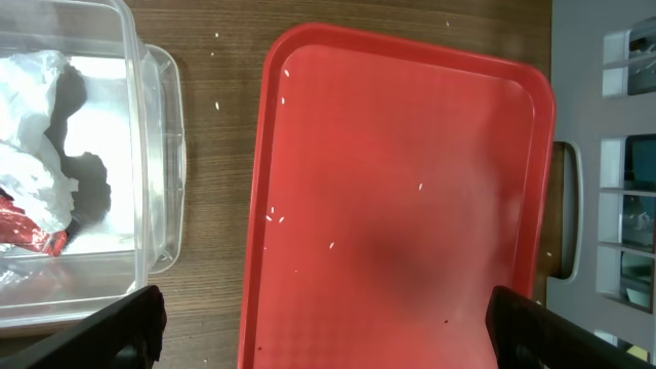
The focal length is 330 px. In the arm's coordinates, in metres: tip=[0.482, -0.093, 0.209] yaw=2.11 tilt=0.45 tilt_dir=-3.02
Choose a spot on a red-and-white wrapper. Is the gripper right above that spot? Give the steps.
Red-and-white wrapper: at (25, 231)
Where the gripper would land: (281, 211)
Offset right in the picture ≈ -0.194 m
Offset up in the picture ≈ -0.010 m
Picture right, in the arm's axes = (cos(yaw), sin(yaw)) = (cos(2.11), sin(2.11)) = (-0.513, 0.858)
Picture up, in the arm's axes = (-sin(yaw), cos(yaw)) = (-0.858, -0.513)
Move = offset right × picture right + offset up × picture up = -0.194 × (-0.513, 0.858) + (-0.010) × (-0.858, -0.513) = (0.108, -0.161) m
Goal = tip + move = (0.482, -0.093) + (0.108, -0.161) = (0.590, -0.254) m
Distance to move = √(0.108² + (-0.161)²) = 0.194 m
Lined up (within 0.02 m)? 0.194 ≥ 0.02, so no
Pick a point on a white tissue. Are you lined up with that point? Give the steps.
White tissue: at (30, 133)
Where the gripper would land: (281, 211)
Offset right in the picture ≈ -0.177 m
Offset up in the picture ≈ 0.061 m
Picture right, in the arm's axes = (cos(yaw), sin(yaw)) = (cos(2.11), sin(2.11)) = (-0.513, 0.858)
Picture up, in the arm's axes = (-sin(yaw), cos(yaw)) = (-0.858, -0.513)
Move = offset right × picture right + offset up × picture up = -0.177 × (-0.513, 0.858) + 0.061 × (-0.858, -0.513) = (0.038, -0.183) m
Goal = tip + move = (0.482, -0.093) + (0.038, -0.183) = (0.520, -0.276) m
Distance to move = √(0.038² + (-0.183)²) = 0.187 m
Lined up (within 0.02 m)? 0.187 ≥ 0.02, so no
